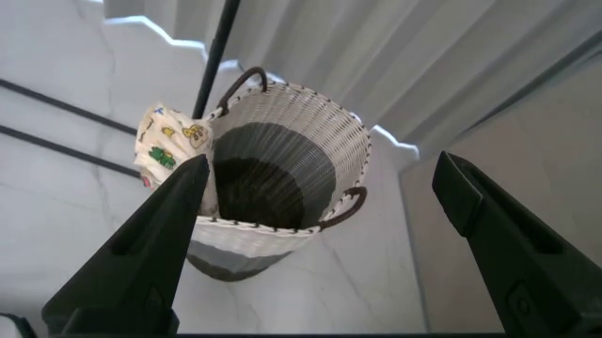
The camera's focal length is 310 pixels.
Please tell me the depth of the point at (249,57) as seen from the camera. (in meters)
1.281 meters
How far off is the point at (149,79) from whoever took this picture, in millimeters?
1111 millimeters
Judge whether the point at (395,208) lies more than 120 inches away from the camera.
no
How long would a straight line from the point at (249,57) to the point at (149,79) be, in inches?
16.0 inches
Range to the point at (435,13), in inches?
42.4 inches
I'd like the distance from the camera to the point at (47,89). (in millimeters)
921 millimeters
